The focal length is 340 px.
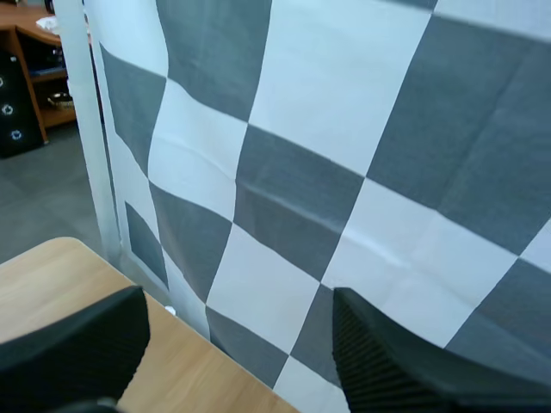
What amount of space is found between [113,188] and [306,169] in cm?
51.7

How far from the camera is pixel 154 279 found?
0.705m

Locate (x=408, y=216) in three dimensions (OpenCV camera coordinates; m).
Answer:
(0.128, 0.006, 0.326)

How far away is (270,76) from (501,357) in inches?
14.32

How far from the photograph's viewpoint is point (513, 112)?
9.97 inches

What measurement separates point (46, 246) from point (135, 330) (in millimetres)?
687

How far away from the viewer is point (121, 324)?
9.8cm

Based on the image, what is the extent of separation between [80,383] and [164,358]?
1.702ft

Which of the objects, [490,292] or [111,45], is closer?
[490,292]

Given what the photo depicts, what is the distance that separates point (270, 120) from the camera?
0.376m

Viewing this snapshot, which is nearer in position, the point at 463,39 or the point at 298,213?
the point at 463,39

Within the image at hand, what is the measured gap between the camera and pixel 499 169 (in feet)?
0.886

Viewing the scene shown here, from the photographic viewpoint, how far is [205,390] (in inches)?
20.15

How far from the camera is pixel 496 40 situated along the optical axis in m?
0.246

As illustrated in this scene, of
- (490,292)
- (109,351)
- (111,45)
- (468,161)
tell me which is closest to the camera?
(109,351)

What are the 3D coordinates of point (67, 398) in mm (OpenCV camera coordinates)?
(-48, 43, 76)

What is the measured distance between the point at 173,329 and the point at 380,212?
42.1 cm

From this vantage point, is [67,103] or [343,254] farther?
[67,103]

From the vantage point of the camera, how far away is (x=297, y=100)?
350 mm

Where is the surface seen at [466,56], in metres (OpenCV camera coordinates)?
(0.148, -0.120, 0.258)

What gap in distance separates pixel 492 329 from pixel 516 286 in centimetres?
5.2

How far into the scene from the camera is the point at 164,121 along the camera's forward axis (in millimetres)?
472

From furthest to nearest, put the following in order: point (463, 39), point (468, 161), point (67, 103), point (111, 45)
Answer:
point (67, 103) → point (111, 45) → point (468, 161) → point (463, 39)
